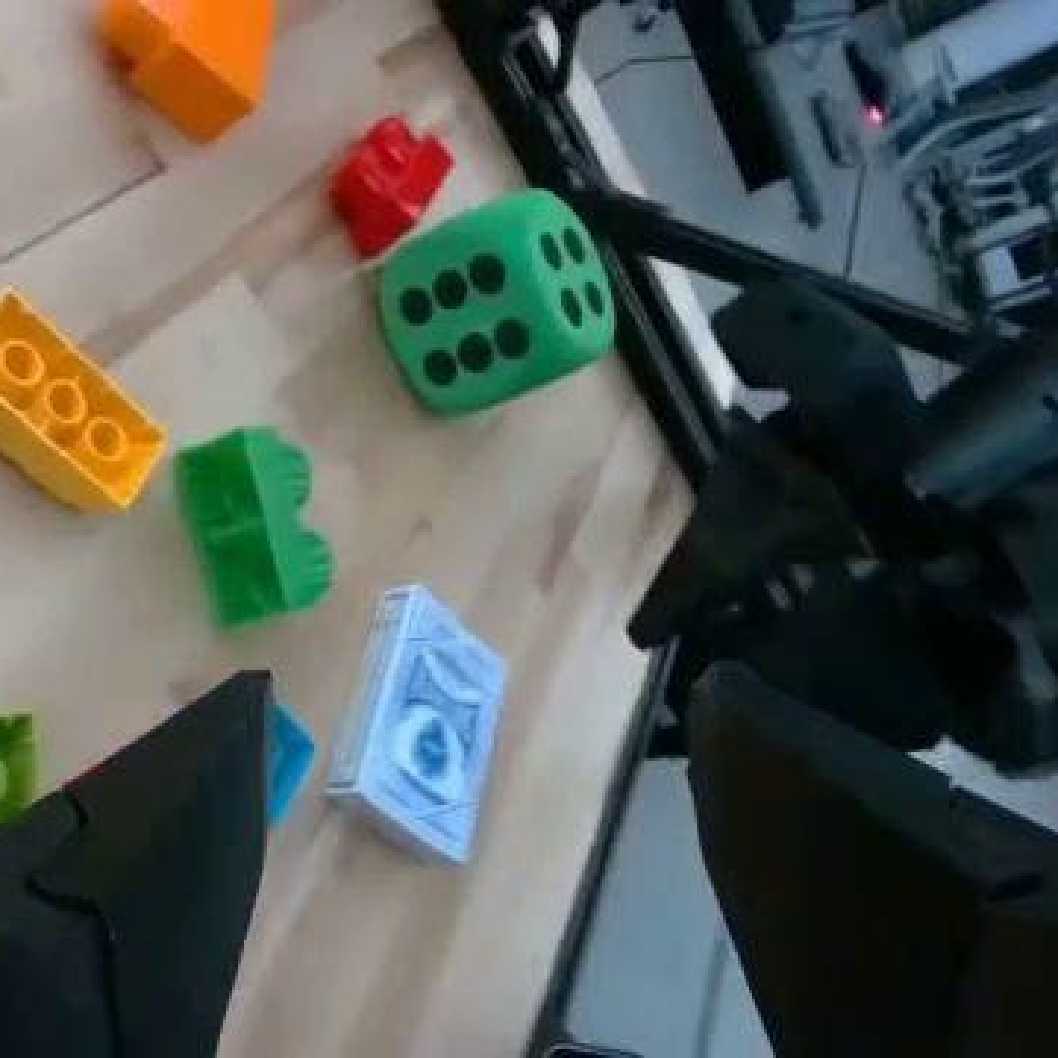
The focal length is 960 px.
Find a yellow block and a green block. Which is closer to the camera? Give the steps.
Yellow block: pixel (51, 404), depth ≈ 27.7 cm
Green block: pixel (251, 527), depth ≈ 31.1 cm
Depths: 27.7 < 31.1
Closer: yellow block
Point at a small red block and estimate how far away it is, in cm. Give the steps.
Position in the image: (386, 180)
Opposite edges: (341, 159), (422, 213)
Size in the image = √((422 - 341)² + (213 - 159)²) = 97 px
Actual size ≈ 4.2 cm
Distance from the camera = focal length · actual size / size in the image = 960 · 4.2 / 97 = 41.6 cm
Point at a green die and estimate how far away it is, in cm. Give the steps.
Position in the image: (492, 301)
Opposite edges: (390, 348), (597, 258)
Size in the image = √((597 - 390)² + (348 - 258)²) = 226 px
Actual size ≈ 10.2 cm
Distance from the camera = focal length · actual size / size in the image = 960 · 10.2 / 226 = 43.3 cm
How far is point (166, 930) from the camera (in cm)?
7.1
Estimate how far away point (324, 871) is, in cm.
33.5
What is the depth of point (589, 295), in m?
0.434
